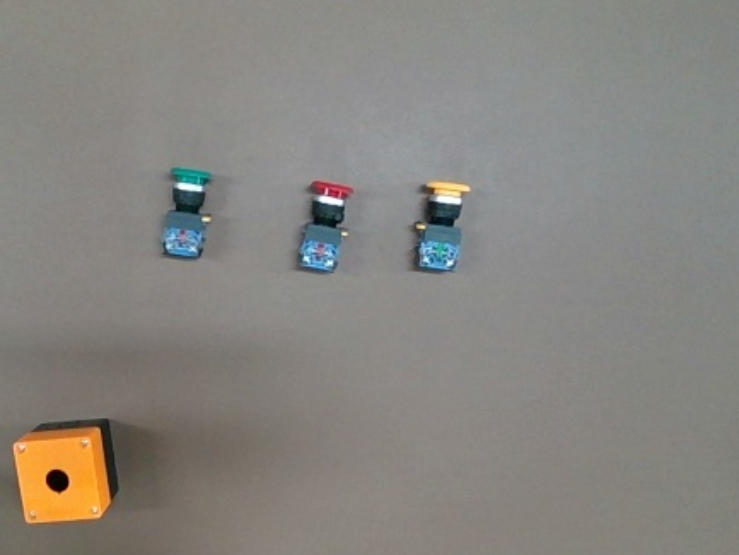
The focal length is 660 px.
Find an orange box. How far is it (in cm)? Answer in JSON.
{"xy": [64, 461], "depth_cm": 59.5}
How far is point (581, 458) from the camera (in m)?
0.64
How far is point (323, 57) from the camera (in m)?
0.59
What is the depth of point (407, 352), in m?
0.63
